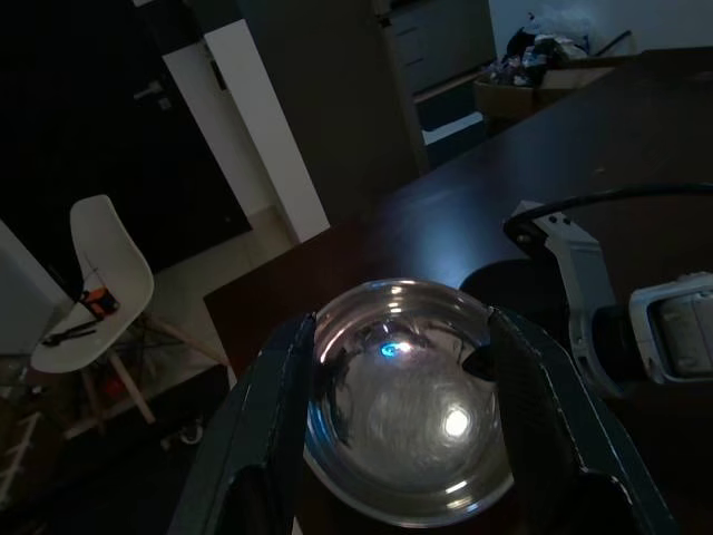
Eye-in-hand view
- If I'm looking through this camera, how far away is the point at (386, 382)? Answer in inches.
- 14.2 inches, roughly.
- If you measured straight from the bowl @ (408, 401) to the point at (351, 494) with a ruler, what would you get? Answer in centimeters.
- 8.0 centimeters
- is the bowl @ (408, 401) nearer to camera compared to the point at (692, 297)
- nope
